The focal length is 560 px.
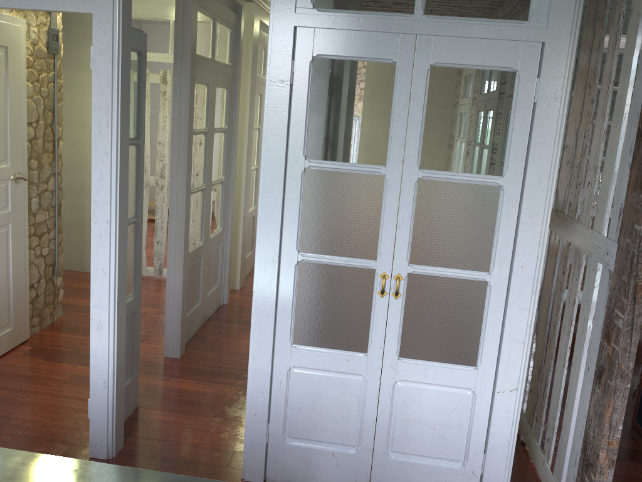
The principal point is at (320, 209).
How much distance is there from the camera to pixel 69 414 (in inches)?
126

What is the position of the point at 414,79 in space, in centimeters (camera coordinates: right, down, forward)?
(40, -55, 236)

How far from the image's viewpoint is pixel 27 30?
3808 millimetres

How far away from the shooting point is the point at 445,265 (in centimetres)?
249

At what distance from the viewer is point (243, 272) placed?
5733 millimetres

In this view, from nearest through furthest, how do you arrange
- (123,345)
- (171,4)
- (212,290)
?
1. (123,345)
2. (212,290)
3. (171,4)

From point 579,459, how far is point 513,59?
1.76 metres

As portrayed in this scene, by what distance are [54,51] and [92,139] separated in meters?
1.96

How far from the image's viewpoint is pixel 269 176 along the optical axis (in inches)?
98.1

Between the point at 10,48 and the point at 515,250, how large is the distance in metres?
3.34

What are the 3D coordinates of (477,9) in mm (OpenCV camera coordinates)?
(649, -829, 2302)

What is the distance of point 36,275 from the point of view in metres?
4.18

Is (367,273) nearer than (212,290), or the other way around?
(367,273)

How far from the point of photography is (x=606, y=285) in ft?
7.74

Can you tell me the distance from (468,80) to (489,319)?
1057 mm

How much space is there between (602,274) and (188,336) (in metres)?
3.01

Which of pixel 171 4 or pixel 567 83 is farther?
pixel 171 4

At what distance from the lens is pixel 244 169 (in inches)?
213

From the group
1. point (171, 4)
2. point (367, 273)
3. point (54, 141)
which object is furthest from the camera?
point (171, 4)

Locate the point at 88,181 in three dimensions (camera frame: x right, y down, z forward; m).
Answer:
(-2.35, -0.29, 5.62)

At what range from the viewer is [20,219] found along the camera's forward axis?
3.88m

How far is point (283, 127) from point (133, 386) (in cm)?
185

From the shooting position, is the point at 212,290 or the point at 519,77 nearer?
the point at 519,77
